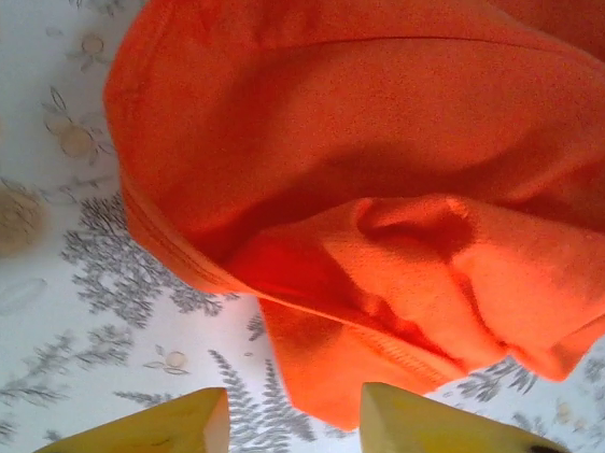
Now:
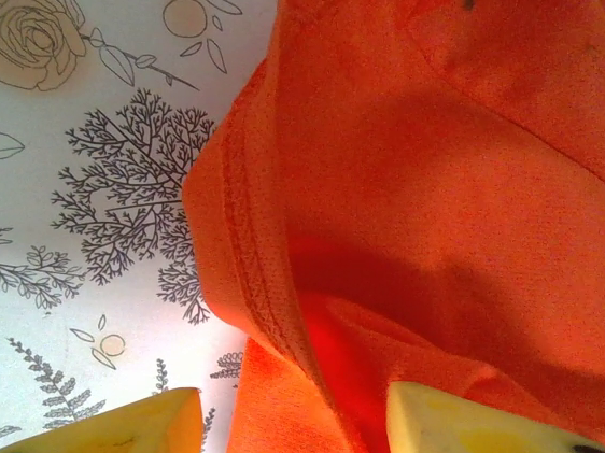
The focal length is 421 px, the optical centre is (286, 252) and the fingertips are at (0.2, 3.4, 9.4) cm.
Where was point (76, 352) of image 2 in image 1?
[157, 377]
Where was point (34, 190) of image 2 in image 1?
[66, 300]
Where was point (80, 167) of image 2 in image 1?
[81, 269]
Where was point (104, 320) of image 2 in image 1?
[160, 347]
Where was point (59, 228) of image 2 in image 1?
[95, 312]
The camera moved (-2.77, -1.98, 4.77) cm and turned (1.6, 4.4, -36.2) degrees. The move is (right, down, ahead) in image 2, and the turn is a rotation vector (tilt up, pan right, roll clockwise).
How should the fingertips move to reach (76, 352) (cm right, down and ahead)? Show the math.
Match in image 1: (157, 377)
Lens distortion: small
Corrected for the turn = (157, 377) rotated by (-1.6, -4.4, 36.2) degrees = (67, 279)
Shift in y = 279 - 352 = -73 px
Pixels from centre = 279 - 252 = 27 px
Depth = (focal length * move down - pixels from centre * move ahead) / shift = (421 * (-1.98) - 27 * 4.77) / (-73) = (-833.58 - 128.79) / (-73) = -962.37 / (-73) = 13.2 cm
Right of the camera = (x - centre x) * depth / focal length = (76 - 286) * 13.2 / 421 = -6.6 cm
Down from the camera = (y - centre y) * depth / focal length = (352 - 252) * 13.2 / 421 = 3.1 cm
From the fingertips = (right, down, depth) - fingertips = (-6.6, 3.1, 13.2) - (0.2, 3.4, 9.4) = (-6.8, -0.3, 3.8) cm
Between the fingers? no
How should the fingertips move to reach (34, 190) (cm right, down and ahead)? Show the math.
Match in image 1: (66, 300)
Lens distortion: small, but the shift is too small to rely on once the turn is undone
Depth ≈ 11.6 cm
Right of the camera = (x - centre x) * depth / focal length = (34 - 286) * 11.6 / 421 = -6.9 cm
Down from the camera = (y - centre y) * depth / focal length = (190 - 252) * 11.6 / 421 = -1.7 cm
From the fingertips = (right, down, depth) - fingertips = (-6.9, -1.7, 11.6) - (0.2, 3.4, 9.4) = (-7.1, -5.1, 2.2) cm
Between the fingers? no
